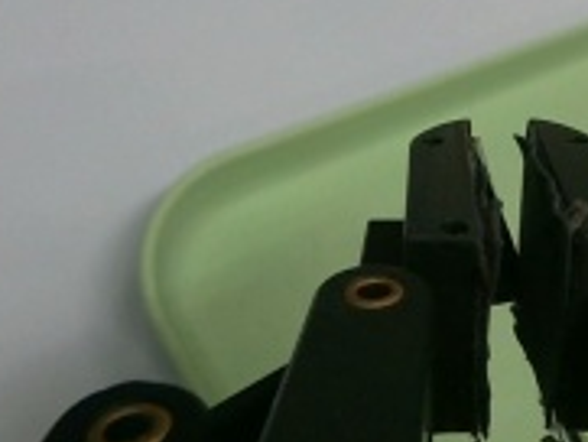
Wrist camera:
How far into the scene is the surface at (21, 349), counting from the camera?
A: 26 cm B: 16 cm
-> B
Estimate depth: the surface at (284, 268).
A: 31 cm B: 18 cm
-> B
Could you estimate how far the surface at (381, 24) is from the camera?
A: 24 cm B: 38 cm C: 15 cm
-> A
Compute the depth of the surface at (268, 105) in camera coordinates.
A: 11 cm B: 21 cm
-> B
